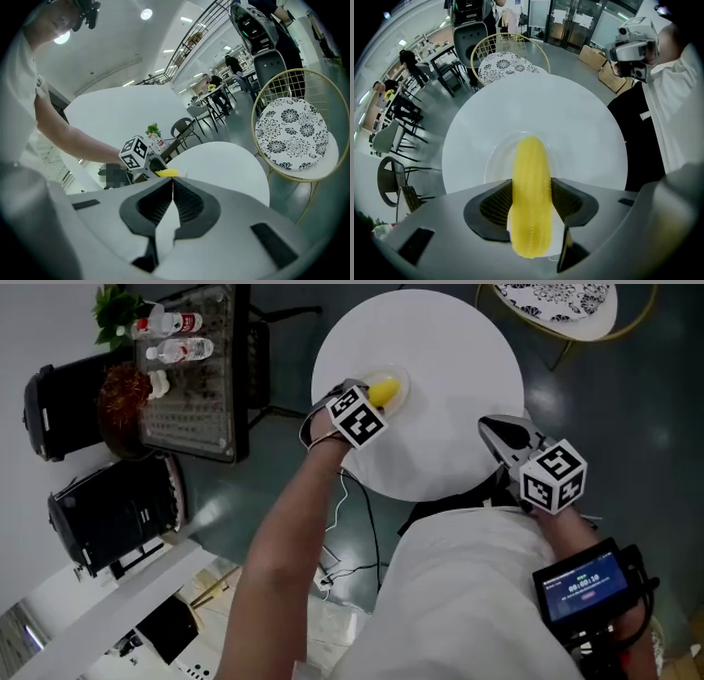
### What's the camera's distance to the spot at (547,194)?
~9.8 cm

### Looking at this photo, what's the depth of the yellow corn cob near (530,185)?
~9.9 cm

### I want the depth gap: how far behind the spot at (484,180) is the spot at (590,144)?
~3.2 cm

### Depth reading at the spot at (459,180)?
~12.6 cm

### Which one is closer to the lens, the spot at (460,98) or the spot at (456,142), in this image?
the spot at (456,142)

### the depth at the spot at (530,135)?
~16.3 cm

### Find the real distance, not the image one, between the spot at (547,194) and the yellow corn cob near (530,185).
~2.6 cm

